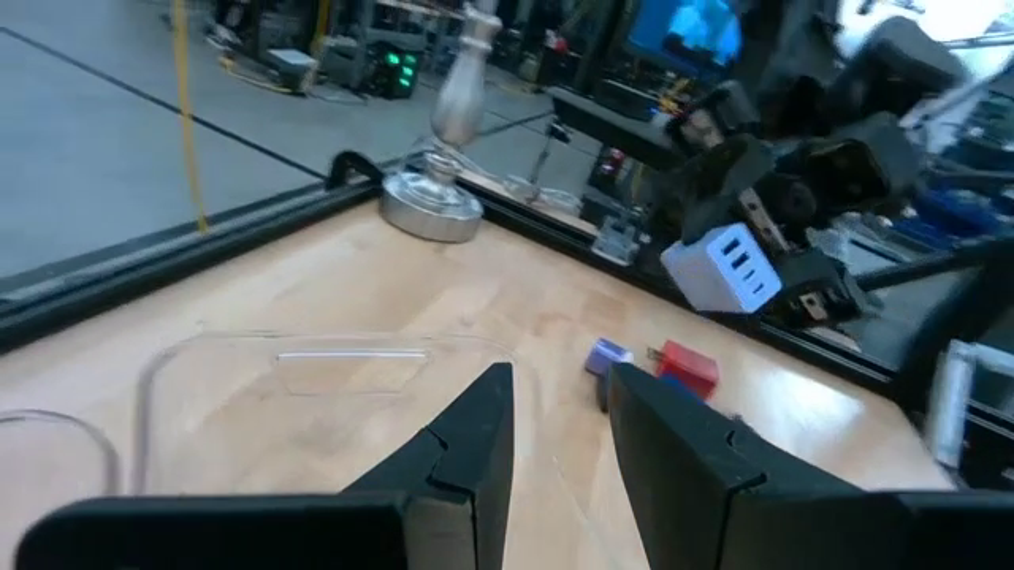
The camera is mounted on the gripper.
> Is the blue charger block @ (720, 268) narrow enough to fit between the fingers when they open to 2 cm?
No
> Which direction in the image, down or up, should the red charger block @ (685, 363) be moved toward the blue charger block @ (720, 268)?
Up
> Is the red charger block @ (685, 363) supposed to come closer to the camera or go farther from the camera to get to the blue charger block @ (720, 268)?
Closer
